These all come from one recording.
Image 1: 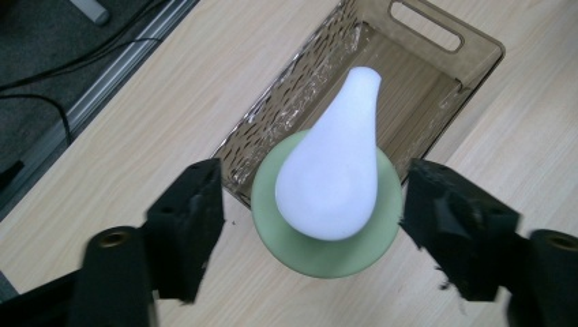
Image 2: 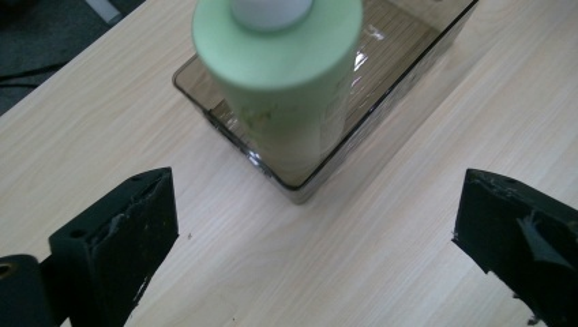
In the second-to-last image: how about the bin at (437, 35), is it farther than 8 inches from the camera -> Yes
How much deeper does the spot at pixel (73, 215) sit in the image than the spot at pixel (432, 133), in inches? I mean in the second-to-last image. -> The spot at pixel (73, 215) is farther by 3.1 inches.
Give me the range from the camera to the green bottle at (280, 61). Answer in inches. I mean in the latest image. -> Maybe 4.8 inches.
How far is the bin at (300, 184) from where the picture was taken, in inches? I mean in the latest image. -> 9.2 inches from the camera.
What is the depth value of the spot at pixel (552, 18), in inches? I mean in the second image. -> I'd say 12.8 inches.
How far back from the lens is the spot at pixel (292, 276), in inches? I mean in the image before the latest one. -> Roughly 12.9 inches from the viewpoint.
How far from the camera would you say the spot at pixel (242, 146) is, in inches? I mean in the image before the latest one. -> 12.5 inches.
